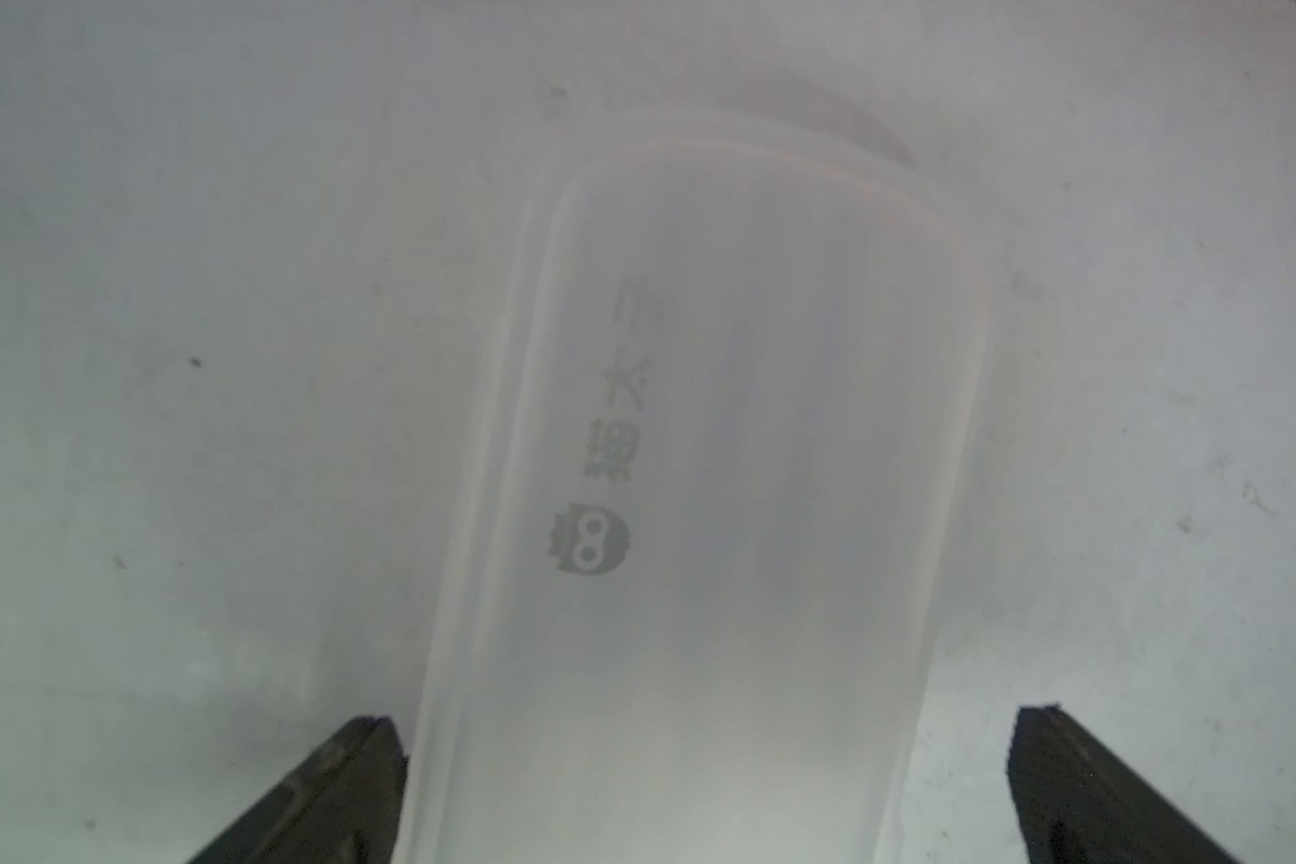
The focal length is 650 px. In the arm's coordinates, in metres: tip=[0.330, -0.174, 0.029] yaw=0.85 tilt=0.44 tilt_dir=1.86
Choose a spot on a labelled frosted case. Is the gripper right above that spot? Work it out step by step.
Labelled frosted case: at (678, 675)
Spot straight below the gripper: (667, 696)
Gap right in the picture ≈ 0.002 m
Gap up in the picture ≈ 0.003 m
Picture right, in the arm's axes = (cos(yaw), sin(yaw)) = (cos(0.85), sin(0.85)) = (0.660, 0.751)
Picture up, in the arm's axes = (-sin(yaw), cos(yaw)) = (-0.751, 0.660)
Move = gap right × picture right + gap up × picture up = 0.002 × (0.660, 0.751) + 0.003 × (-0.751, 0.660) = (-0.001, 0.003) m
Target = tip + move = (0.330, -0.174) + (-0.001, 0.003) = (0.329, -0.171) m
Length of the move = √((-0.001)² + 0.003²) = 0.003 m
Lined up (within 0.02 m)? 0.003 < 0.02, so yes
